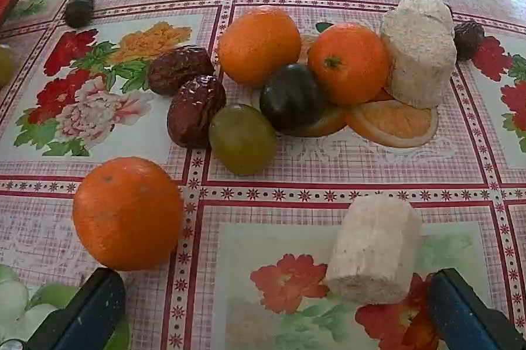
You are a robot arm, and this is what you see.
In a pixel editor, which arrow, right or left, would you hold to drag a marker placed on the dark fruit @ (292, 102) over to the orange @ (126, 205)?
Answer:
left
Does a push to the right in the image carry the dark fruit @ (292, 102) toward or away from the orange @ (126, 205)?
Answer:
away from
